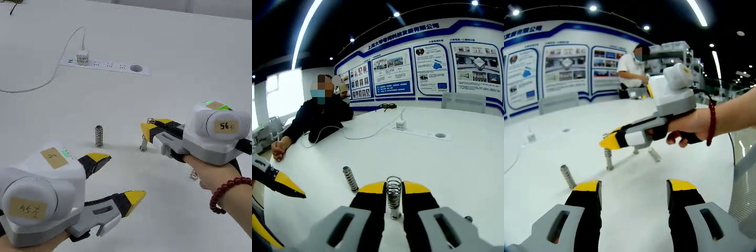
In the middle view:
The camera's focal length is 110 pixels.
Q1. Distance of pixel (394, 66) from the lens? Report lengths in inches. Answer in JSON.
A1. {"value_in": 88.8}

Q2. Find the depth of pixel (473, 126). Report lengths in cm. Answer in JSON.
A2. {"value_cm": 37.9}

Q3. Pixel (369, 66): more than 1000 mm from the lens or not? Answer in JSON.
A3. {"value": true}

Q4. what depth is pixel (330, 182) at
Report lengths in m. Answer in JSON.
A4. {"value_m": 0.216}

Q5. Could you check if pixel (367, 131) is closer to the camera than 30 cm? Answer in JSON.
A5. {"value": false}

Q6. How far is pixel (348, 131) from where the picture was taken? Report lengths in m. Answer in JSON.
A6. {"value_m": 0.549}

